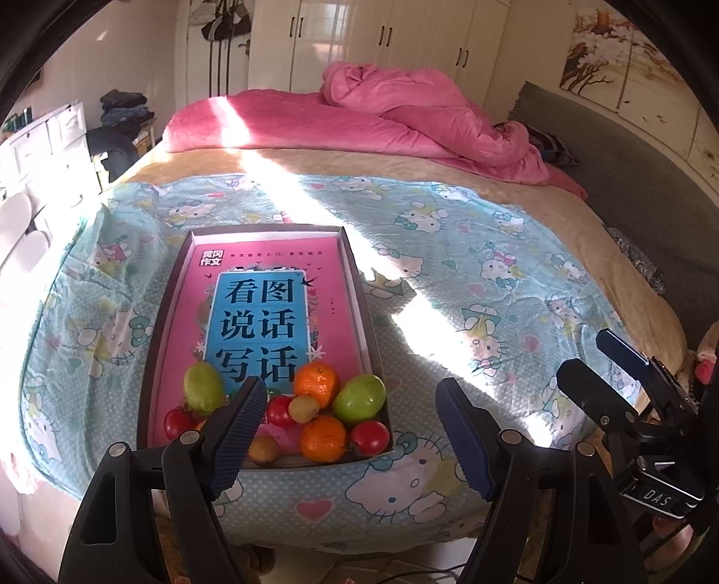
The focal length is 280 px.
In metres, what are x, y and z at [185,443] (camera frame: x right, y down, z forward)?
(-0.052, 0.042, 0.067)

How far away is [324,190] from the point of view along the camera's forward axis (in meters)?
0.522

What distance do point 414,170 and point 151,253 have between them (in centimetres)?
65.4

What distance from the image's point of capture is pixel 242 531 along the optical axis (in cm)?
17.4

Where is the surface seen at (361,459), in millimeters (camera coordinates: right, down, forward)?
(5, 121, 198)

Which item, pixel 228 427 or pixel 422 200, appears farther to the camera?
pixel 422 200

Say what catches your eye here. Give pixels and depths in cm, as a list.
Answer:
- bed [517,189]: 81.2 cm
- bigger green fruit [360,398]: 21.4 cm
- shallow box [356,288]: 32.0 cm
- cartoon-cat sheet [494,279]: 42.4 cm
- pink quilt [405,117]: 75.6 cm
- red tomato [178,422]: 18.4 cm

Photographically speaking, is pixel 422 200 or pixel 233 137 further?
pixel 233 137

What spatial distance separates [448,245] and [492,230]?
0.160 meters

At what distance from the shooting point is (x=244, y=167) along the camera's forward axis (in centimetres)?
55.5

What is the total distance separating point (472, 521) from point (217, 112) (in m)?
1.111

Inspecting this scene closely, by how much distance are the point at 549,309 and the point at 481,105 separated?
2.950 metres

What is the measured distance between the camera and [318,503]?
0.651 feet

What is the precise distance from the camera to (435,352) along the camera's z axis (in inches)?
12.40

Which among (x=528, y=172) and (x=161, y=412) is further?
(x=528, y=172)

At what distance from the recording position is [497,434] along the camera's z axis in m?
0.074

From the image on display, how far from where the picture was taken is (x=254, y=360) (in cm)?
26.4

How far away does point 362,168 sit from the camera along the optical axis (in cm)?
61.5
